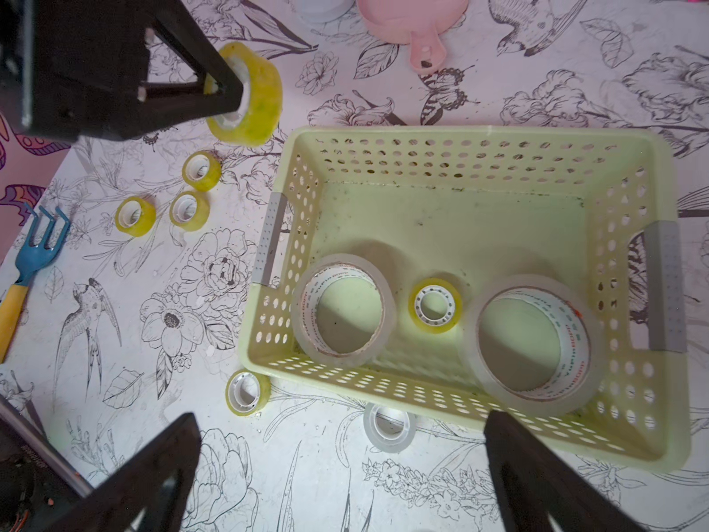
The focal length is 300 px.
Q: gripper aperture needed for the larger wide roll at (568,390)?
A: Close to 9.8 centimeters.
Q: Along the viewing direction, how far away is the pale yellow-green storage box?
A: Around 31.1 centimeters.
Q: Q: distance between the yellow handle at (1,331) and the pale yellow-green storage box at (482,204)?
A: About 62.9 centimeters.
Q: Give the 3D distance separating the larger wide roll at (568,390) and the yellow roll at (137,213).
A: About 52.1 centimeters, straight-line.
